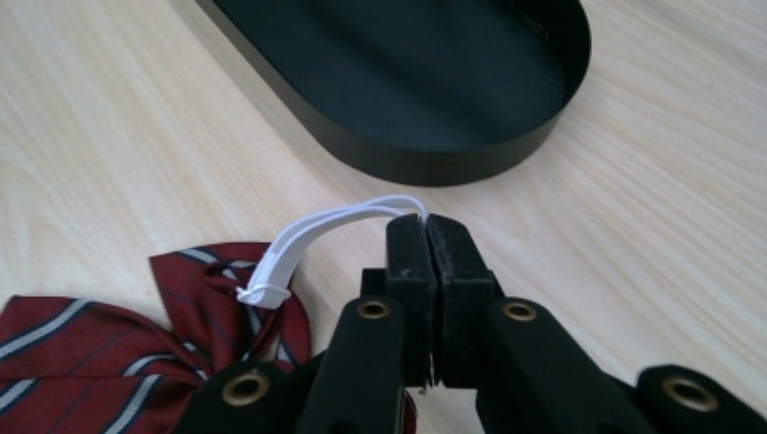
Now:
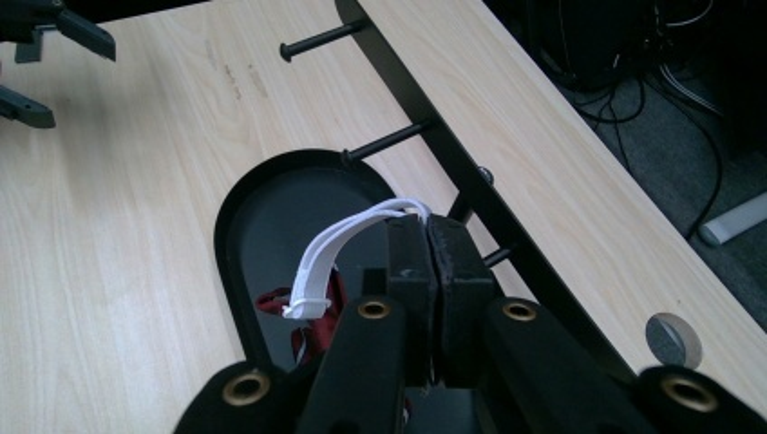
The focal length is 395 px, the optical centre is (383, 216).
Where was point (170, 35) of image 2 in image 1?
out of view
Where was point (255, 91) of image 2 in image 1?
out of view
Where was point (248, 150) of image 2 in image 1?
out of view
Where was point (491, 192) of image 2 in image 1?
moved
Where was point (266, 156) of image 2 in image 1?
out of view
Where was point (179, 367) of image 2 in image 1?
[144, 82]
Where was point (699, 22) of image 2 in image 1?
out of view
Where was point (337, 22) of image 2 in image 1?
out of view
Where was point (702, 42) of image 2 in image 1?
out of view
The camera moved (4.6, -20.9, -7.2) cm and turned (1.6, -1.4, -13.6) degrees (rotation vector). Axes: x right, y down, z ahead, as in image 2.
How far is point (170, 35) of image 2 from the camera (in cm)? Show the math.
Match in image 1: out of view, so can't triangulate
Depth by eye ≈ 43.7 cm
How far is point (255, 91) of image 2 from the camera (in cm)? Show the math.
Match in image 1: out of view, so can't triangulate
Depth by eye ≈ 41.4 cm
